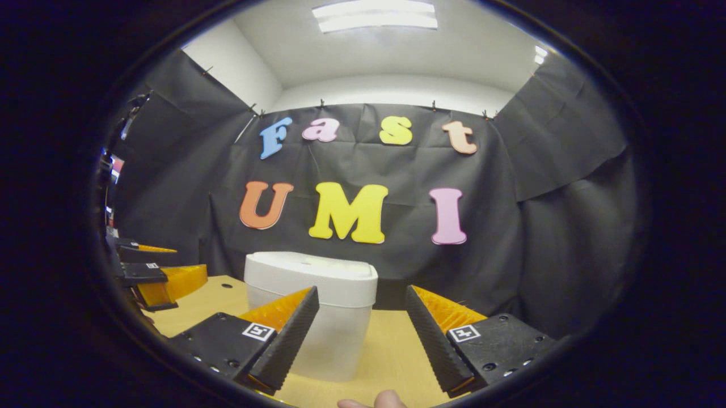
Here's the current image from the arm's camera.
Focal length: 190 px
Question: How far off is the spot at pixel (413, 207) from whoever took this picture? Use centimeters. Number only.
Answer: 79.3

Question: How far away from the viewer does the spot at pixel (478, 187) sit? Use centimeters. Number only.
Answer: 75.2

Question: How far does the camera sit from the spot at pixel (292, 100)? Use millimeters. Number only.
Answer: 1589

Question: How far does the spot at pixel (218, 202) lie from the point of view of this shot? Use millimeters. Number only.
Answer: 849

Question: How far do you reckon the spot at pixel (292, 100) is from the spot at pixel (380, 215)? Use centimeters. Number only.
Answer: 188.2

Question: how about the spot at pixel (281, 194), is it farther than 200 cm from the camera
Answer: nope

